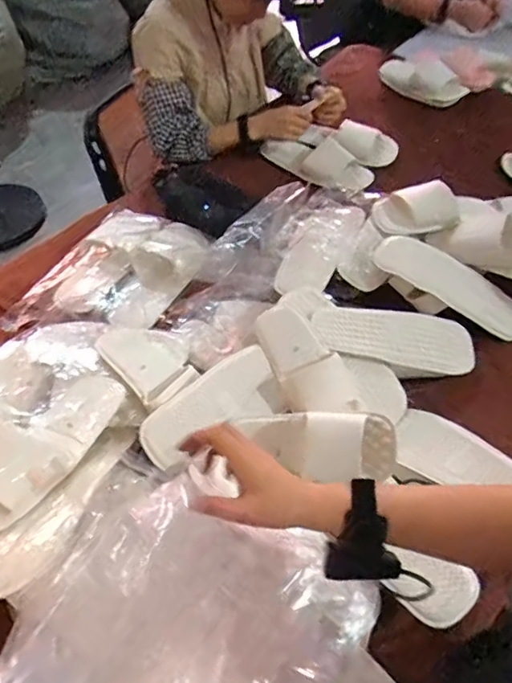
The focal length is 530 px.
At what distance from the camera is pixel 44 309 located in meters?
0.90

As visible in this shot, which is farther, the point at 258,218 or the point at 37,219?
the point at 37,219

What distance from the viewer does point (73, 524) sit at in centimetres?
59.1

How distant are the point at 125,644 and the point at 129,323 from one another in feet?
1.60

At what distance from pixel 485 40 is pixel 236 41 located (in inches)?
55.22

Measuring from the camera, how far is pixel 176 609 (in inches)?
20.87

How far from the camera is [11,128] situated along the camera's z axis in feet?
7.61

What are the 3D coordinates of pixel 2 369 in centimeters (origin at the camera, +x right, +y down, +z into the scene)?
(-37.8, 4.1, 78.7)

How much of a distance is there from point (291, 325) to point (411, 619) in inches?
16.30

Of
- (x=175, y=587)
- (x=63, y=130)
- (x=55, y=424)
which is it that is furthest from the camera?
(x=63, y=130)

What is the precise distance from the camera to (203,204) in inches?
42.03

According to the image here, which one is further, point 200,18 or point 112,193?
point 112,193

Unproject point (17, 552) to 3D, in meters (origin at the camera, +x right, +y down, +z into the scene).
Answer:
(-0.254, 0.224, 0.563)

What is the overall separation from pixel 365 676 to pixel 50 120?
2364mm

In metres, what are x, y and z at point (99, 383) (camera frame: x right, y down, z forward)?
(-0.224, 0.060, 0.758)

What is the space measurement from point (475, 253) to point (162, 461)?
0.63 metres

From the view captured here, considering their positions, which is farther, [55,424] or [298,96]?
[298,96]

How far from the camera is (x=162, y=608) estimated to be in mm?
526

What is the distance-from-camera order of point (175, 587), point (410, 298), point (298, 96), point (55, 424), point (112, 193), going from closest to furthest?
1. point (175, 587)
2. point (55, 424)
3. point (410, 298)
4. point (298, 96)
5. point (112, 193)

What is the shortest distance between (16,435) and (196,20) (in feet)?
3.14

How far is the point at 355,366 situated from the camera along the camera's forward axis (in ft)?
2.60

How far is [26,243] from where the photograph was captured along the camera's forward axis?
2.27 meters

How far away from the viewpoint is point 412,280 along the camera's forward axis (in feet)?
2.91
